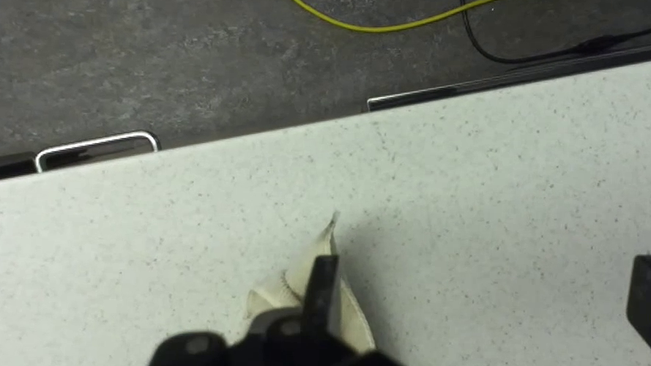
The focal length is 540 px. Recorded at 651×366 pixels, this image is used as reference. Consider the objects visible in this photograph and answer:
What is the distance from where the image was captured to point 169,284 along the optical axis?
1.240ft

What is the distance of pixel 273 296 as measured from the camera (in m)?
0.329

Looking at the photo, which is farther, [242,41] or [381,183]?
[242,41]

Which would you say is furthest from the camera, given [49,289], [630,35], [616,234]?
[630,35]

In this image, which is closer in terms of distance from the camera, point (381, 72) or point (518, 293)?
point (518, 293)

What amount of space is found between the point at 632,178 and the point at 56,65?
1.264 metres

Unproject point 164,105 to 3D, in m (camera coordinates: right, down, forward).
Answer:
(-0.366, -0.177, 1.288)

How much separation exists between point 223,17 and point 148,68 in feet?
0.681

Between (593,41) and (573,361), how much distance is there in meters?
1.023

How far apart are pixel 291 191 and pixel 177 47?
39.31 inches

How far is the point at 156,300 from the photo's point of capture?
1.248 ft

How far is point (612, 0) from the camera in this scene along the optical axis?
3.846ft

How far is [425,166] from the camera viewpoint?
0.353m

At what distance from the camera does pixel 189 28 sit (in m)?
1.251

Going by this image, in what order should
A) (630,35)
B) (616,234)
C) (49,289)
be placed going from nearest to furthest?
1. (616,234)
2. (49,289)
3. (630,35)

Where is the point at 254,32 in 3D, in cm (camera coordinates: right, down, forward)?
(-15.6, -33.7, 124.3)

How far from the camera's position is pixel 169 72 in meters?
1.273

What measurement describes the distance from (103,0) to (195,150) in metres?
1.046

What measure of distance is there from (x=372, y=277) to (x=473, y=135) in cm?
11.8

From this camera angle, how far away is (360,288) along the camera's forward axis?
0.372 metres

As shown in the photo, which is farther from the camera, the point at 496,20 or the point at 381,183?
the point at 496,20

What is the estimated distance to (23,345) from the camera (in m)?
0.393

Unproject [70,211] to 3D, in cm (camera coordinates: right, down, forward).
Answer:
(-16.7, 1.9, 37.3)
